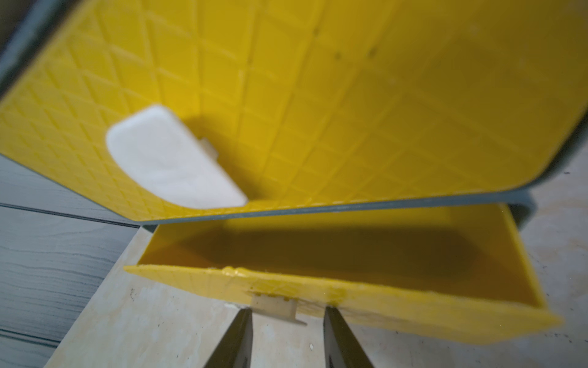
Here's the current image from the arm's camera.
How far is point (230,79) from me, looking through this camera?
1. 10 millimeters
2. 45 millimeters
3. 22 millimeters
2
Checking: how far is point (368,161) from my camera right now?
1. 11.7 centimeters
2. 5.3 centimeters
2
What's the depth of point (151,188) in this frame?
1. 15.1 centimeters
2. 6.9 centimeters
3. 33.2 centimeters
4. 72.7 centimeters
2
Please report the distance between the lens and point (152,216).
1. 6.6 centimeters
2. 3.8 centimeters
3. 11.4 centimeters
3
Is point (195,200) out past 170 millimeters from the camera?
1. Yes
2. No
2
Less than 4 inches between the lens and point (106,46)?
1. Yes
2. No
1
